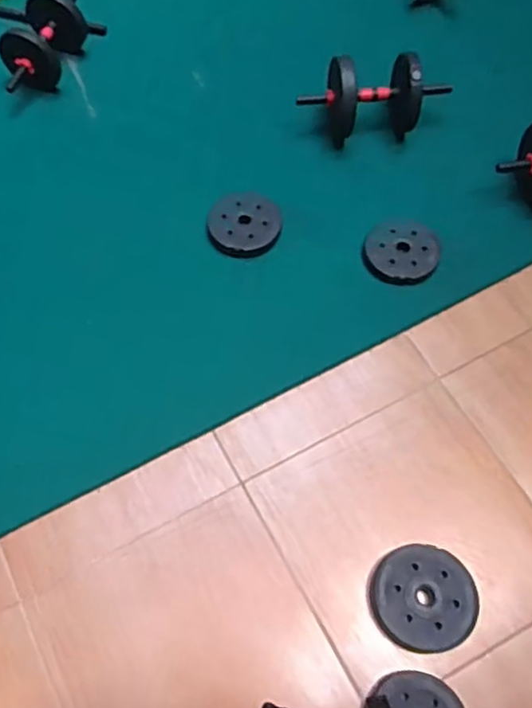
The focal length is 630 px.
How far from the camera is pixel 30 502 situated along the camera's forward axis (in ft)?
4.088

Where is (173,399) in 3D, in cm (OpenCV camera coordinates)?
(-20.0, 9.8, 133.2)

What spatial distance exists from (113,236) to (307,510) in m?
0.750

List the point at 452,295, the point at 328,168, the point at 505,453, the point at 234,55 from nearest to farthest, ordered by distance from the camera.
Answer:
1. the point at 505,453
2. the point at 452,295
3. the point at 328,168
4. the point at 234,55

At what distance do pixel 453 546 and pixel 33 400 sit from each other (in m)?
0.895

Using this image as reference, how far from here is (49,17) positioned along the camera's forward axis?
65.12 inches

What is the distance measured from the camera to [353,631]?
1.167m

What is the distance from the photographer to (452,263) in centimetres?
149.3

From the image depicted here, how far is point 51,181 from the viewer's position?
1.493 metres

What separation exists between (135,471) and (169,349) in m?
0.269

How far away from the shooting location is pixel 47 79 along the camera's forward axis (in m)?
1.645

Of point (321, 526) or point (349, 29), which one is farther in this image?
point (349, 29)

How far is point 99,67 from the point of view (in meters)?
1.709

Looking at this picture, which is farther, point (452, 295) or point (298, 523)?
point (452, 295)

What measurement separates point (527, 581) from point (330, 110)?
45.25 inches

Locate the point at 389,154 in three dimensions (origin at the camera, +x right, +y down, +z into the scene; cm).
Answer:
(30.8, -50.7, 166.1)

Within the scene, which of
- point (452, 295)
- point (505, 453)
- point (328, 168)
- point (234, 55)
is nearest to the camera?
point (505, 453)

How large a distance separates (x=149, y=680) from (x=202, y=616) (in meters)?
0.147

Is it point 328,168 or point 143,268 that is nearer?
point 143,268

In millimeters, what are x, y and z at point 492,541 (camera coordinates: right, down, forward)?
(428, 362, 1245)

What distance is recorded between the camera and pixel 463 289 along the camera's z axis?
1.487m

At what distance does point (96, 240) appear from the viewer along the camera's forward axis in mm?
1434

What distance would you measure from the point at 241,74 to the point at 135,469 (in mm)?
1151
